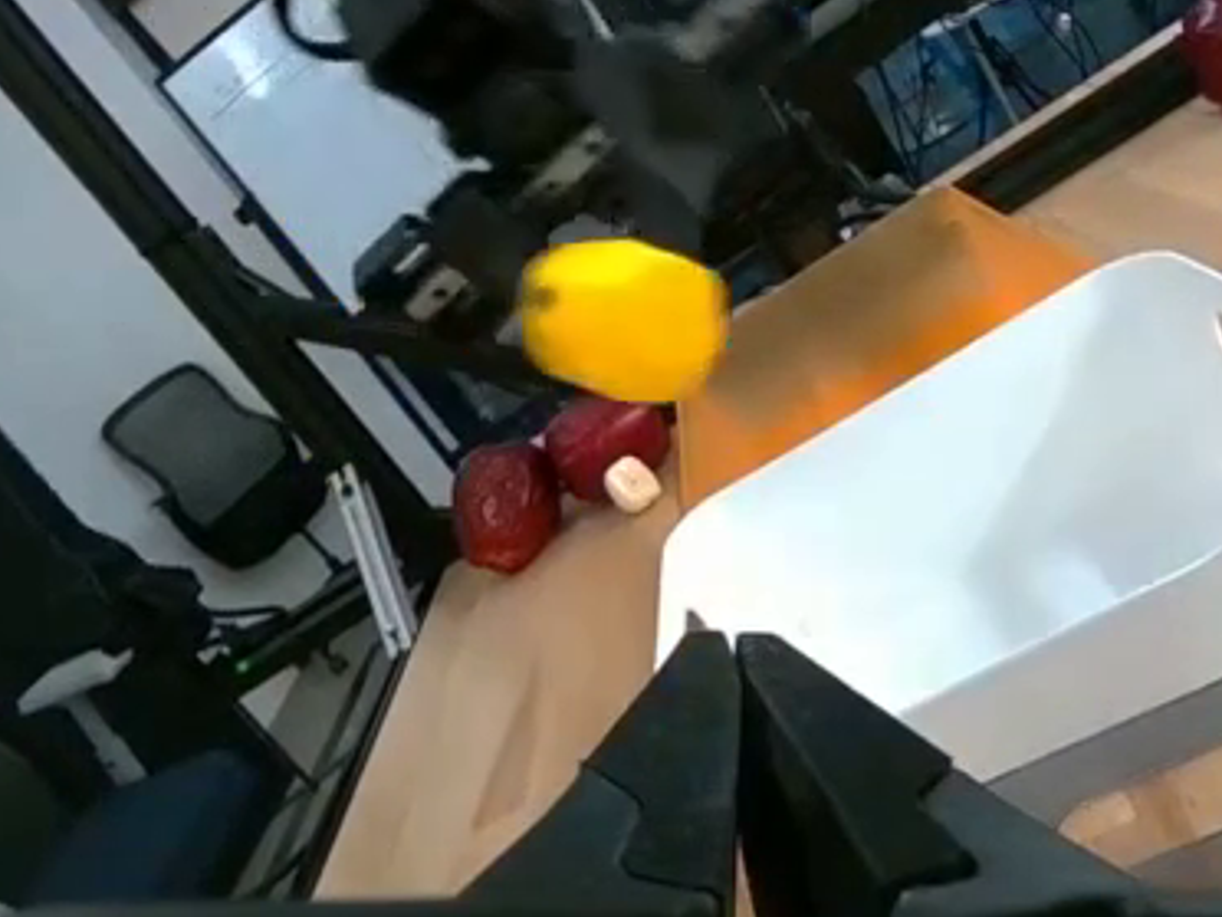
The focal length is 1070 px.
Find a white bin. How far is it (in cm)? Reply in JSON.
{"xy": [1075, 527], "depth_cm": 38.9}
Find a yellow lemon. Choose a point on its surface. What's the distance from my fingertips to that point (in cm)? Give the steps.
Where the fingertips would meet: pixel (757, 679), depth ≈ 10.9 cm
Yellow lemon: pixel (622, 307), depth ≈ 30.8 cm
Forward = object depth - fingertip depth = 30.8 - 10.9 = 19.9 cm
Right of the fingertips ≈ -2.0 cm
Down from the fingertips ≈ -7.3 cm
Total distance = √(forward² + right² + down²) = √(19.9² + (-2.0)² + (-7.3)²) = 21.3 cm
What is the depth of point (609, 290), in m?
0.307
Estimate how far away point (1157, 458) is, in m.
0.375
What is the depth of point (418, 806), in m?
0.529
